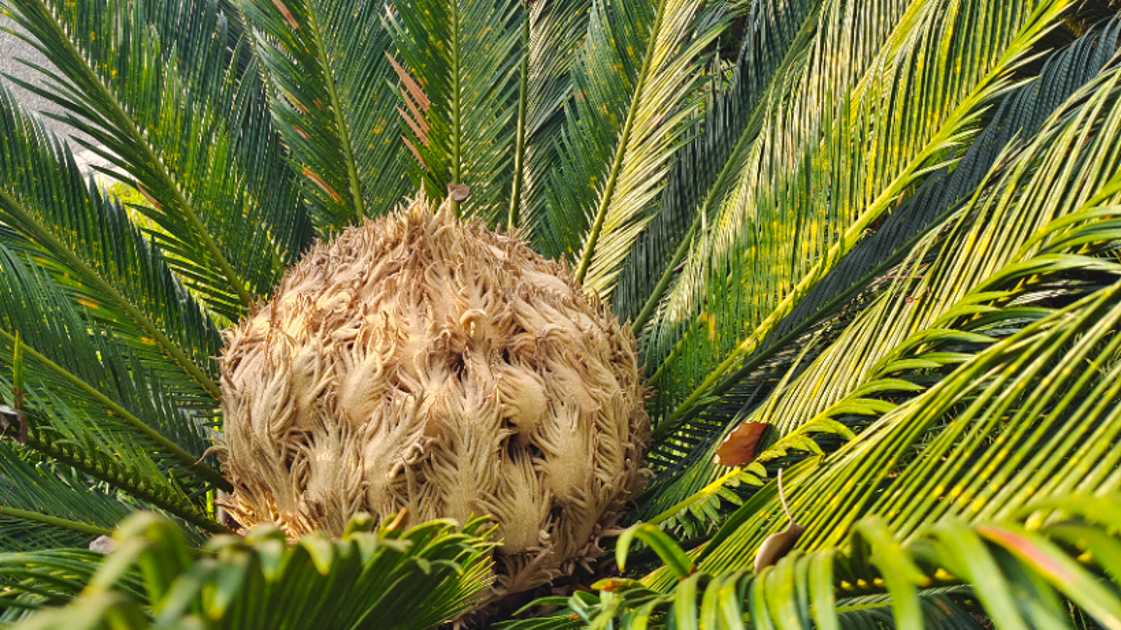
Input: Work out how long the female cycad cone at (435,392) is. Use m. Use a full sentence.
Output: Taking its longest dimension, the female cycad cone at (435,392) measures about 0.360 m.
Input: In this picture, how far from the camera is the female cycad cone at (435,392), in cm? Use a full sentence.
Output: Along the camera's viewing axis, the female cycad cone at (435,392) is 104.7 cm out.
